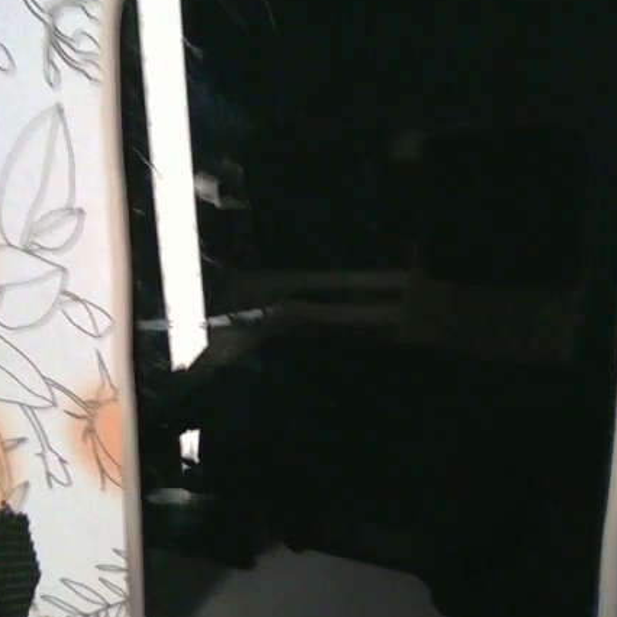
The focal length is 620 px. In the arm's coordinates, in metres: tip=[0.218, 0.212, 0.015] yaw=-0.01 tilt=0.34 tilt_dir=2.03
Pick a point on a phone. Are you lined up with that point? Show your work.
Phone: at (393, 133)
Where the gripper would land: (337, 531)
Offset right in the picture ≈ 0.008 m
Offset up in the picture ≈ 0.060 m
Picture right, in the arm's axes = (cos(yaw), sin(yaw)) = (cos(-0.01), sin(-0.01)) = (1.000, -0.010)
Picture up, in the arm's axes = (-sin(yaw), cos(yaw)) = (0.010, 1.000)
Move = offset right · picture right + offset up · picture up = 0.008 · (1.000, -0.010) + 0.060 · (0.010, 1.000) = (0.009, 0.060) m
Goal = tip + move = (0.218, 0.212) + (0.009, 0.060) = (0.227, 0.272) m
Length of the move = √(0.009² + 0.060²) = 0.061 m
Lined up (within 0.02 m)? 0.061 ≥ 0.02, so no
